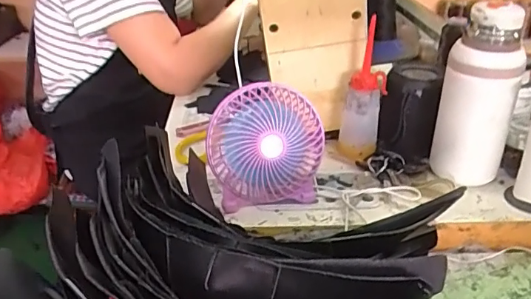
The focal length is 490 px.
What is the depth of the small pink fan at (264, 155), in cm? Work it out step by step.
Edges: (264, 82), (264, 204)
True size ~ 14.0 cm
Apparent size = 204 - 82 = 122 px
Distance from the camera = focal length * true size / apparent size = 490 * 14.0 / 122 = 56.2 cm
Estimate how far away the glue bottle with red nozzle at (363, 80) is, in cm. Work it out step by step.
Edges: (376, 14), (346, 157)
True size ~ 19.0 cm
Apparent size = sqrt((376 - 346)**2 + (157 - 14)**2) = 146 px
Distance from the camera = focal length * true size / apparent size = 490 * 19.0 / 146 = 63.8 cm
